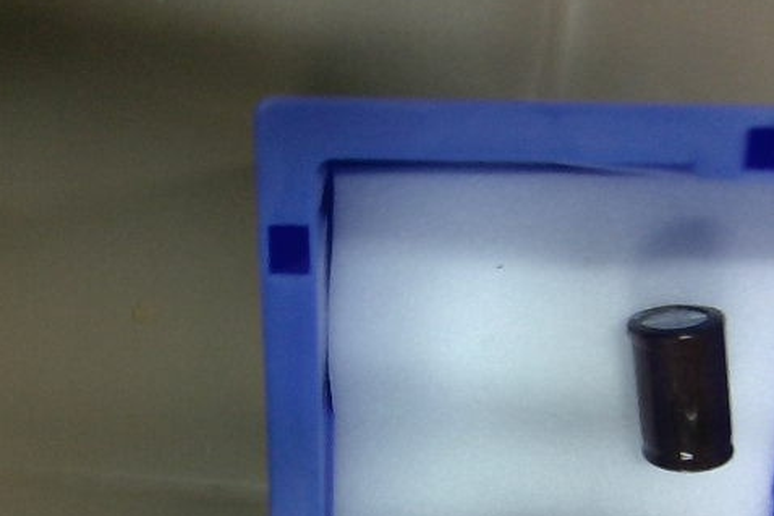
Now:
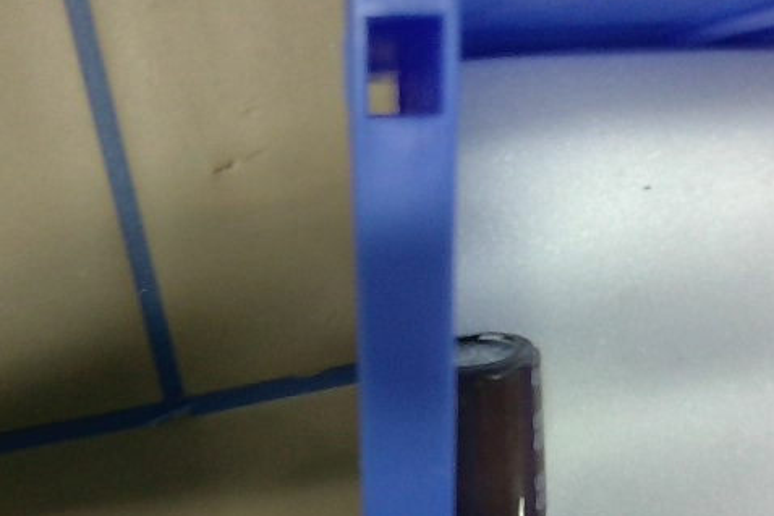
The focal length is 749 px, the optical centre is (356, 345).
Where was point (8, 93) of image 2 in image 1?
out of view
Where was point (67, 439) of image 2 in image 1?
out of view
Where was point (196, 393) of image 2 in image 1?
out of view
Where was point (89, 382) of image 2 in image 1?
out of view
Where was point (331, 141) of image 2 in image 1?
out of view
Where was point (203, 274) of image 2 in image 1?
out of view
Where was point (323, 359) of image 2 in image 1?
out of view
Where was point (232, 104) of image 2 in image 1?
out of view
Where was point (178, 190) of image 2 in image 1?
out of view
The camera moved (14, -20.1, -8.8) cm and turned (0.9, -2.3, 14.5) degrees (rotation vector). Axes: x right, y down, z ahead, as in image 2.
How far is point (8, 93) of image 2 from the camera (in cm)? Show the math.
In image 1: out of view, so can't triangulate
Depth by eye ~ 31.6 cm
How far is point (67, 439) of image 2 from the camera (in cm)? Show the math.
In image 1: out of view, so can't triangulate
Depth by eye ~ 35.1 cm
